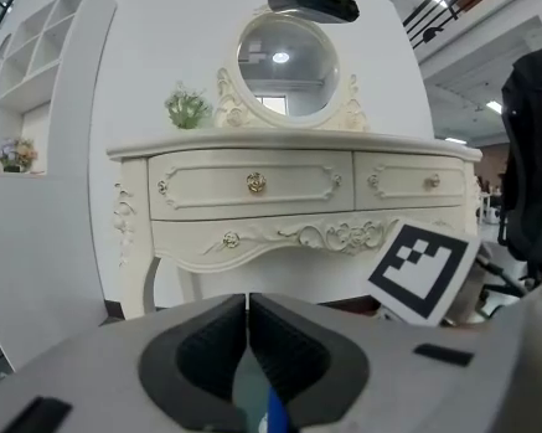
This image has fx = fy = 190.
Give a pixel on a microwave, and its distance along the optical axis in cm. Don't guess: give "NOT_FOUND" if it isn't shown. NOT_FOUND
Find a white carved dressing table. Give the pixel, then the depth in cm. Don't guess: give "NOT_FOUND" if it isn't shown. (x=292, y=197), 34.2 cm
